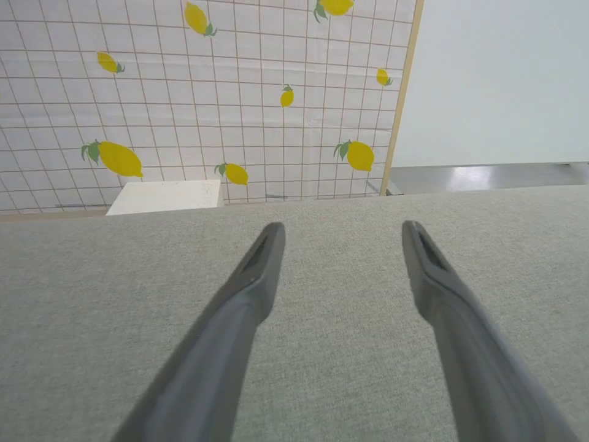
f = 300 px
<question>whether the surface at x=527, y=38 is farther from the viewer than the surface at x=105, y=35
True or false?</question>
<answer>True.</answer>
<question>Give me the range from the camera to the surface at x=289, y=398. Roughly is fine.</question>
<answer>6 inches.</answer>
<question>Does the surface at x=318, y=228 lie farther from the camera than the surface at x=345, y=33? True or false?</question>
<answer>False.</answer>
<question>Give me the depth of the surface at x=200, y=217. Roughly is fine.</question>
<answer>11 inches.</answer>
<question>Between the surface at x=289, y=398 and the surface at x=527, y=38, how far is it? Roughly is fine.</question>
<answer>49 inches.</answer>
<question>What's the camera depth reading for the surface at x=141, y=245? Roughly is fine.</question>
<answer>10 inches.</answer>
